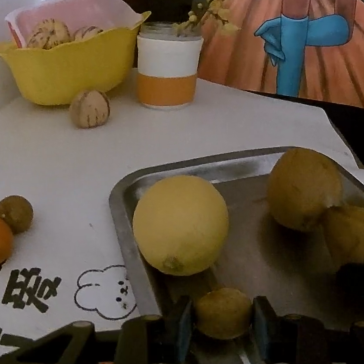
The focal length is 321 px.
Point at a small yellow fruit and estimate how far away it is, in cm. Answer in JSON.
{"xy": [223, 316], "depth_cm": 13.7}
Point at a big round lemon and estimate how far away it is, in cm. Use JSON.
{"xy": [182, 225], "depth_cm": 16.6}
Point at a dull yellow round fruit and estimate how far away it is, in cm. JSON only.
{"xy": [303, 189], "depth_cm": 20.2}
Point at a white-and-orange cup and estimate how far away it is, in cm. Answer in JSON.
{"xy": [168, 70], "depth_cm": 34.5}
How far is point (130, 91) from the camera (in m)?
0.416
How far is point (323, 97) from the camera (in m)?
0.795
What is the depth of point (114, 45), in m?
0.315
